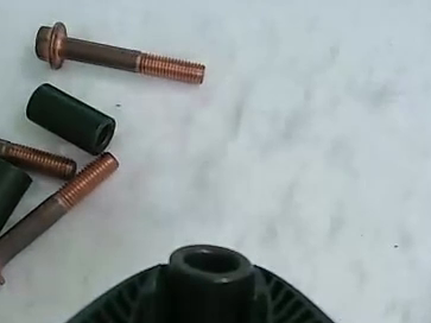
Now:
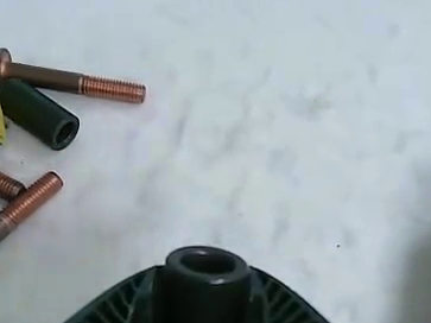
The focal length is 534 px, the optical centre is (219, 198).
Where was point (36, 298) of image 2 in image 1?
[91, 280]
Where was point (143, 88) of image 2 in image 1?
[202, 68]
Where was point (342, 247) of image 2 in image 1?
[399, 248]
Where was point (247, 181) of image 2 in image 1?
[305, 172]
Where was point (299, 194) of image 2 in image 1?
[358, 189]
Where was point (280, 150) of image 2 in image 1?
[341, 140]
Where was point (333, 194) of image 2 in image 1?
[393, 191]
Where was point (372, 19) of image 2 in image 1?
out of view
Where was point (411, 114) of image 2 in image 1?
out of view
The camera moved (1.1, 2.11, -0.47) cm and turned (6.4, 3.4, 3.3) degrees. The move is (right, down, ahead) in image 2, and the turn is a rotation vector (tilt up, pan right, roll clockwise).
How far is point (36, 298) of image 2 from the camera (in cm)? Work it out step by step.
Same point in image 1: (91, 280)
Lens distortion: small
With the camera's turn undone = (91, 280) rotated by (-6.4, -3.4, -3.3) degrees = (60, 353)
Shift in y = 353 − 298 = 55 px
Pixels from centre = 353 − 198 = 155 px
Depth = (focal length × move down − pixels from centre × move ahead) ÷ shift = (534 × 2.11 − 155 × (-0.47)) ÷ 55 = (1126.74 − (-72.85)) ÷ 55 = 1199.59 ÷ 55 = 21.8 cm
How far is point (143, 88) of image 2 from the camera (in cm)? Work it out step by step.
Same point in image 1: (202, 68)
Lens distortion: small
With the camera's turn undone = (202, 68) rotated by (-6.4, -3.4, -3.3) degrees = (165, 131)
Shift in y = 131 − 88 = 43 px
Pixels from centre = 131 − 198 = -67 px
Depth = (focal length × move down − pixels from centre × move ahead) ÷ shift = (534 × 2.11 − (-67) × (-0.47)) ÷ 43 = (1126.74 − 31.49) ÷ 43 = 1095.25 ÷ 43 = 25.5 cm
